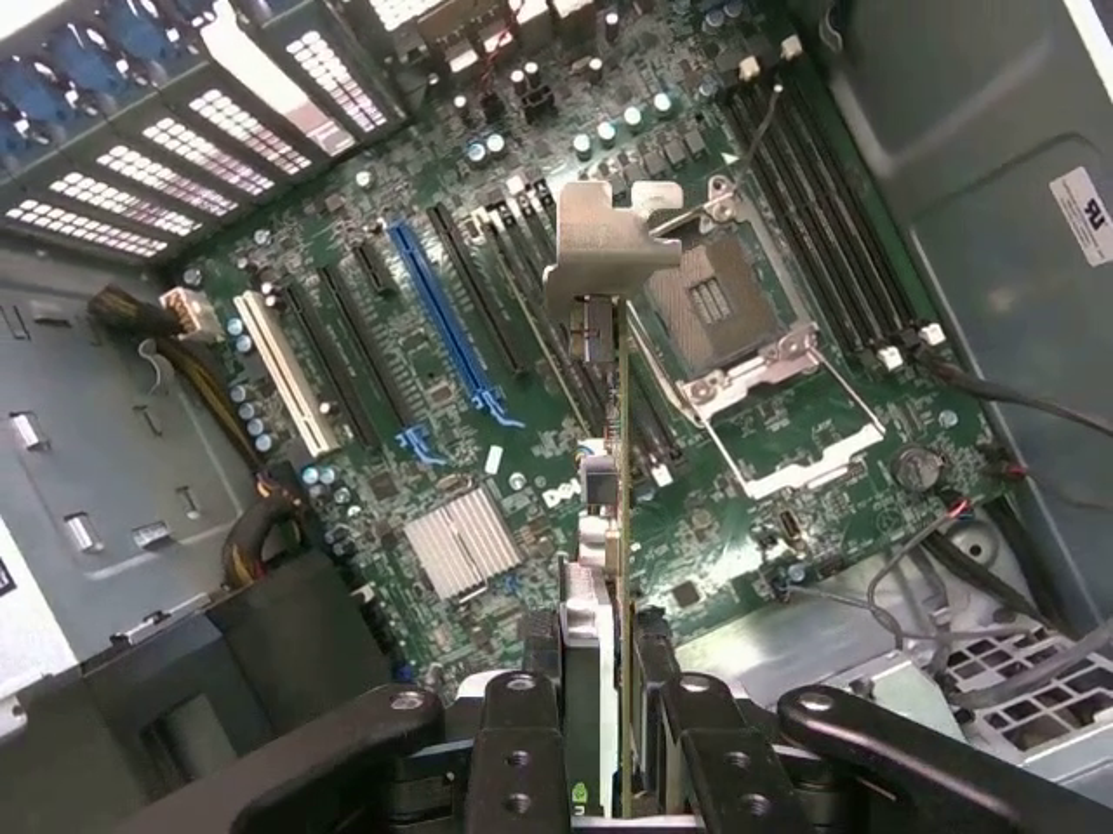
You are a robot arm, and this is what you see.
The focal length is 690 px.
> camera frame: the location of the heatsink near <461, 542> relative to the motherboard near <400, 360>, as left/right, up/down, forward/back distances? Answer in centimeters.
right: 3.1, down: 8.9 and back: 0.5
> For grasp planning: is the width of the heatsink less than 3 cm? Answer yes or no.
no
